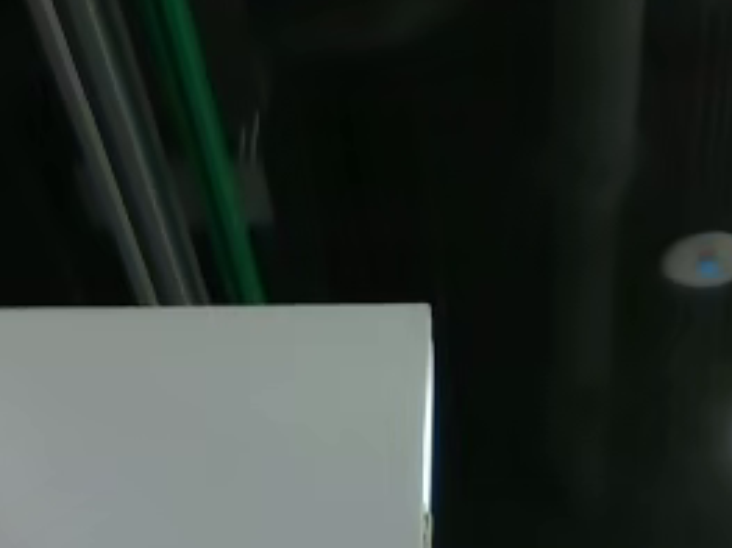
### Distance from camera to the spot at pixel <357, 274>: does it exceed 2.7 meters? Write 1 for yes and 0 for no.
1

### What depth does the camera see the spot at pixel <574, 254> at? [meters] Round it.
Around 3.7 meters.

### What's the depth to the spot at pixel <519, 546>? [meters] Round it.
Maybe 5.3 meters.

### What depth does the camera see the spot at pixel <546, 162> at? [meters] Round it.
Roughly 3.4 meters from the viewpoint.

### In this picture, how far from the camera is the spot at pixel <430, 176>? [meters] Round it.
About 3.5 meters.

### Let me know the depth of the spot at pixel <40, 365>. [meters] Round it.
I'd estimate 1.1 meters.

